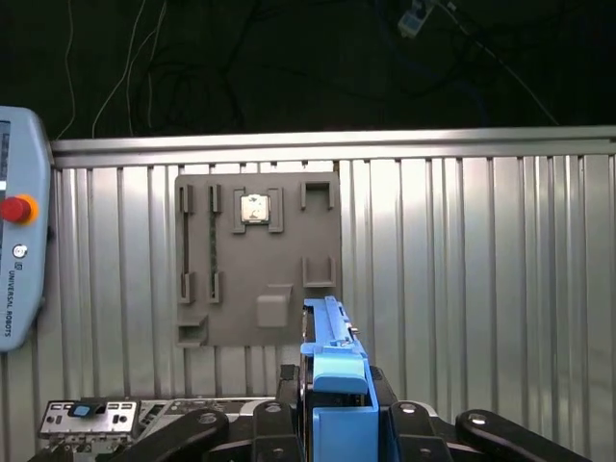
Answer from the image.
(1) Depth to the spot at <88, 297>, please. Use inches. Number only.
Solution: 19.3
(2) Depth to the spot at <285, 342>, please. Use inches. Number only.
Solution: 19.1
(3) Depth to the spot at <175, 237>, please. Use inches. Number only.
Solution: 19.2
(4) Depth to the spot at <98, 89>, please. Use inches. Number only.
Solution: 52.6
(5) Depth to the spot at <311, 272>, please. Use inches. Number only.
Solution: 18.8
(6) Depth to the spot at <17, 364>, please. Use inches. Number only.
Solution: 19.2
